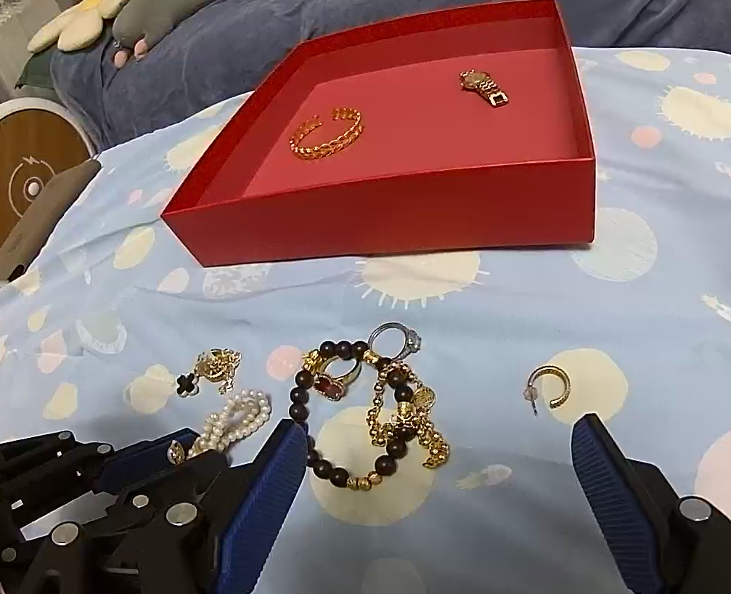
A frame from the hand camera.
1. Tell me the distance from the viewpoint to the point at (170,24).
Around 97 cm.
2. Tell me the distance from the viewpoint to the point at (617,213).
Around 20 cm.
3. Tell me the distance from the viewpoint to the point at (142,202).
Around 38 cm.
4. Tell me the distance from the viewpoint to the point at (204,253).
Around 27 cm.
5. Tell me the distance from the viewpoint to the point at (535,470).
Around 14 cm.
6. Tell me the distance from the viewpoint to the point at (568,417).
Around 15 cm.
